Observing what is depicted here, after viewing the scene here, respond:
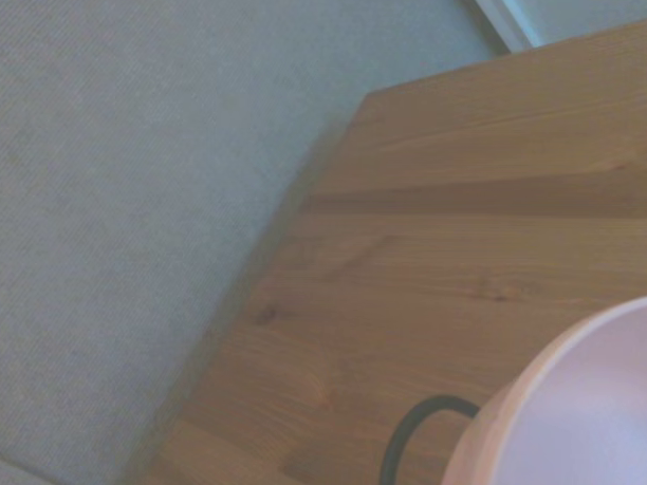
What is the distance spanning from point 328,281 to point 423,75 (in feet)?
1.524

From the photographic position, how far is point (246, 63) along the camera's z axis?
69.9cm

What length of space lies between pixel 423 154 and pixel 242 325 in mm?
211

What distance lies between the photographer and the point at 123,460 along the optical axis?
60.3 centimetres

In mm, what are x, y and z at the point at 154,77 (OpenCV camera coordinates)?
(-163, -160, 633)

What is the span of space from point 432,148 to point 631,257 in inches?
8.57

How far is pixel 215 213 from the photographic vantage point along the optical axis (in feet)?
2.202

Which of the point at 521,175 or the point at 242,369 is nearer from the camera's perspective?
the point at 521,175

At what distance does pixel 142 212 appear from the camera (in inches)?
24.47

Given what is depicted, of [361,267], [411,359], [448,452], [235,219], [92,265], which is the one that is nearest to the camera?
[448,452]

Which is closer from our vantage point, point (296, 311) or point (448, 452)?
point (448, 452)

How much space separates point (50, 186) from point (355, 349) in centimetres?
31.4

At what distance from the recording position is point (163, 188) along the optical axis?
636mm

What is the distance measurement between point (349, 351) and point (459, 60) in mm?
606

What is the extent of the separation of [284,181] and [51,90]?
0.258 metres

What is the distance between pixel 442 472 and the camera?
33.6 cm

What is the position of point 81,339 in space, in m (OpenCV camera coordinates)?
(-0.216, 0.087, 0.583)

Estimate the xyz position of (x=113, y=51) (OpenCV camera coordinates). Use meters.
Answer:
(-0.194, -0.178, 0.607)

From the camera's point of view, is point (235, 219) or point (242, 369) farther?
point (235, 219)

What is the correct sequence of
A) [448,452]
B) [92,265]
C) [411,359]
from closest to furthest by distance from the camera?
1. [448,452]
2. [411,359]
3. [92,265]

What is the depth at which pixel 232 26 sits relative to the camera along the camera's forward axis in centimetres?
68.9

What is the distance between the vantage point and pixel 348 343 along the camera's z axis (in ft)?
1.476

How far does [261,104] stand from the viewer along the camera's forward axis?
2.331 ft
